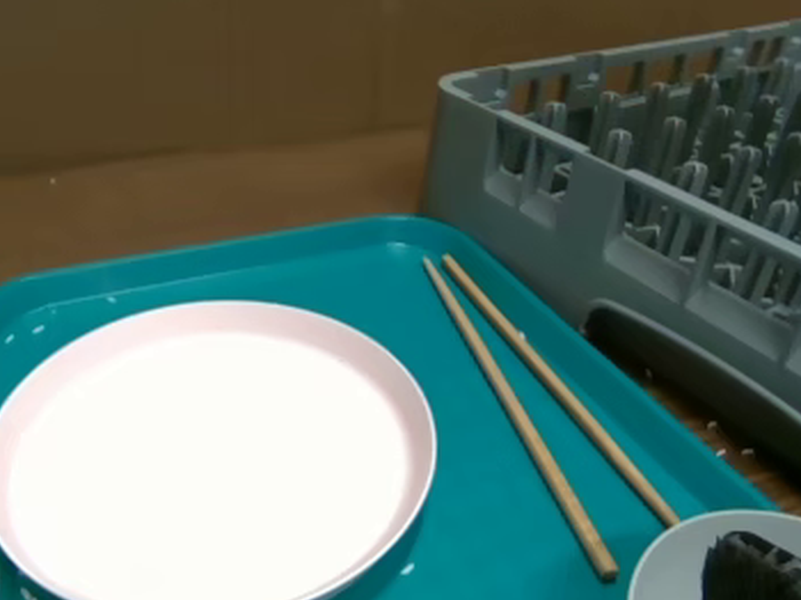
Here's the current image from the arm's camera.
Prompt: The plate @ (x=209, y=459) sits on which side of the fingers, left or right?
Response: left

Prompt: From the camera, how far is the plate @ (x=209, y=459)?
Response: 323mm

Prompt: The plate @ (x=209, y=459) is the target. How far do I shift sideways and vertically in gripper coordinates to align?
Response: 62mm to the left and 132mm down

